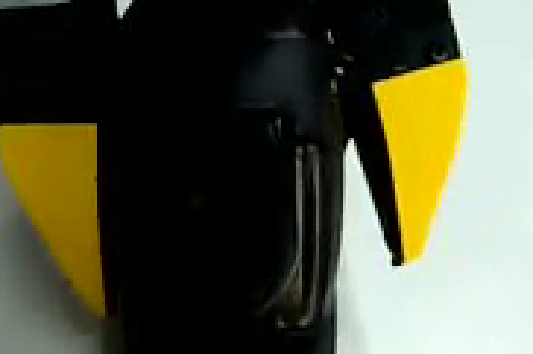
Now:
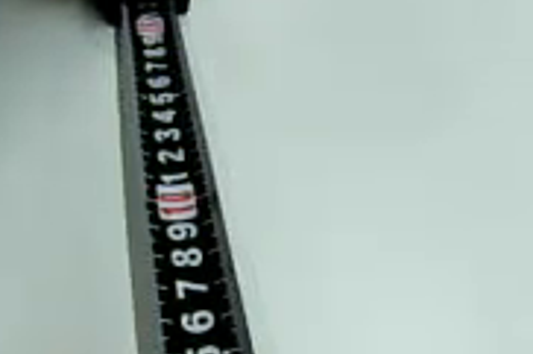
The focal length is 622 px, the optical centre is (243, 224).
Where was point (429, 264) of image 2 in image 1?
out of view
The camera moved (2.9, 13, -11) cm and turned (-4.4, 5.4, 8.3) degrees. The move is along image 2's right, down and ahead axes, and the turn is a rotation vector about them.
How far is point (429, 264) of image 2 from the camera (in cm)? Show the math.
Same point in image 1: out of view, so can't triangulate
Depth ~ 16.3 cm
